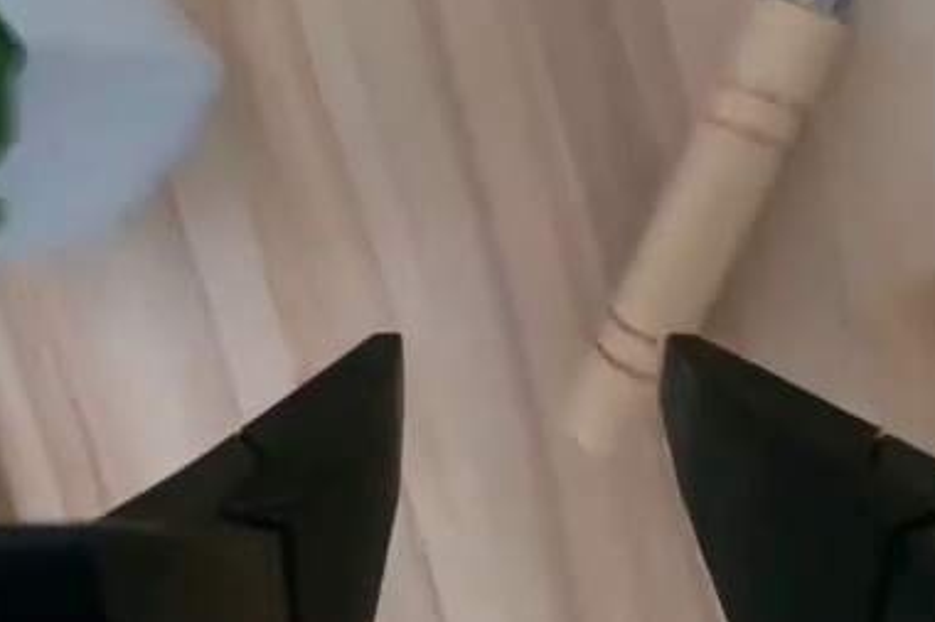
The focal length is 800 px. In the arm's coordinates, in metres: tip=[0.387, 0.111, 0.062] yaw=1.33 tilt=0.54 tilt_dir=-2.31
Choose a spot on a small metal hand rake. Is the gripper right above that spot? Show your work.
Small metal hand rake: pixel (719, 180)
Spot straight below the gripper: (650, 310)
Gap right in the image ≈ 0.013 m
Gap up in the image ≈ 0.026 m
Image right, in the arm's axes = (cos(yaw), sin(yaw)) = (cos(1.33), sin(1.33)) = (0.238, 0.971)
Image up, in the arm's axes = (-sin(yaw), cos(yaw)) = (-0.971, 0.238)
Move = gap right * image right + gap up * image up = 0.013 * (0.238, 0.971) + 0.026 * (-0.971, 0.238) = (-0.022, 0.019) m
Target = tip + move = (0.387, 0.111) + (-0.022, 0.019) = (0.365, 0.130) m
Length of the move = sqrt((-0.022)^2 + 0.019^2) = 0.029 m
Lined up (within 0.02 m)? 0.029 >= 0.02, so no
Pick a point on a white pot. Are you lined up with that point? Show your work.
White pot: pixel (77, 60)
Spot straight below the gripper: (650, 310)
Gap right in the image ≈ -0.101 m
Gap up in the image ≈ 0.050 m
Image right, in the arm's axes = (cos(yaw), sin(yaw)) = (cos(1.33), sin(1.33)) = (0.238, 0.971)
Image up, in the arm's axes = (-sin(yaw), cos(yaw)) = (-0.971, 0.238)
Move = gap right * image right + gap up * image up = -0.101 * (0.238, 0.971) + 0.050 * (-0.971, 0.238) = (-0.073, -0.086) m
Target = tip + move = (0.387, 0.111) + (-0.073, -0.086) = (0.314, 0.025) m
Length of the move = sqrt((-0.073)^2 + (-0.086)^2) = 0.113 m
Lined up (within 0.02 m)? 0.113 >= 0.02, so no
